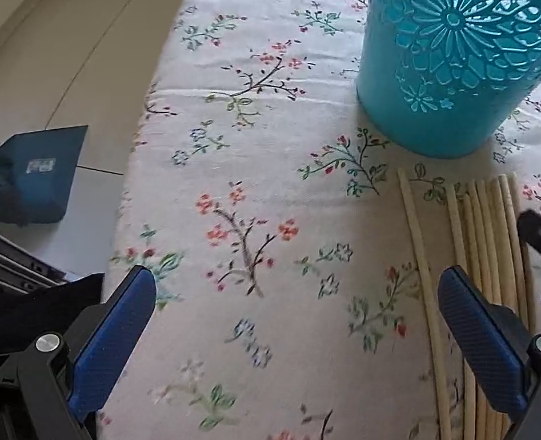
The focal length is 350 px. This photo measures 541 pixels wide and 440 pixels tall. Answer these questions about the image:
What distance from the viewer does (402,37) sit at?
13.6 cm

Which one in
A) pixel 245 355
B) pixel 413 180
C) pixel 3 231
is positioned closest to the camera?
pixel 245 355

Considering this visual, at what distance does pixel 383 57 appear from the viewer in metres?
0.16

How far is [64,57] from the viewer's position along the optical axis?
82.4cm

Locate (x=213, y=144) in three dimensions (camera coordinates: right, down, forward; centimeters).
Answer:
(-3.3, -4.3, 19.8)

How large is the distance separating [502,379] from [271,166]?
6.13 inches

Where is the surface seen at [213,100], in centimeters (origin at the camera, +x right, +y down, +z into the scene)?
(-3.6, -7.3, 20.9)

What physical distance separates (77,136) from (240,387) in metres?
0.75

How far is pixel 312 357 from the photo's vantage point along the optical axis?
155 millimetres

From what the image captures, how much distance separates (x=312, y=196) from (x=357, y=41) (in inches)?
5.35

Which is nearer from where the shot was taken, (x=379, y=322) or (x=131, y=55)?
(x=379, y=322)

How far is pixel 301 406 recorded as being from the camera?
0.15 meters

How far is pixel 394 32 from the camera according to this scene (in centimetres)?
13.8

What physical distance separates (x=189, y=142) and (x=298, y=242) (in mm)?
85

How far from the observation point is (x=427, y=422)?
13.9 centimetres

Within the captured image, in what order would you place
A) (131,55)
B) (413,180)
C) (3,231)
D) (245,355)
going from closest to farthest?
(245,355), (413,180), (3,231), (131,55)

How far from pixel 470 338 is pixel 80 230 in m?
0.71

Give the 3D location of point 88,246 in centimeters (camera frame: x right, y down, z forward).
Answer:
(-35.8, 6.1, 62.7)

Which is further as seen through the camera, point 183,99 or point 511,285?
point 183,99

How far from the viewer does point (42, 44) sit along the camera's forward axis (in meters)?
0.85

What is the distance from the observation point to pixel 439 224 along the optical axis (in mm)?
180

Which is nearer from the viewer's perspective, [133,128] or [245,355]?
[245,355]

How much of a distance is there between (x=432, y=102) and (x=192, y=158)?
0.437 ft
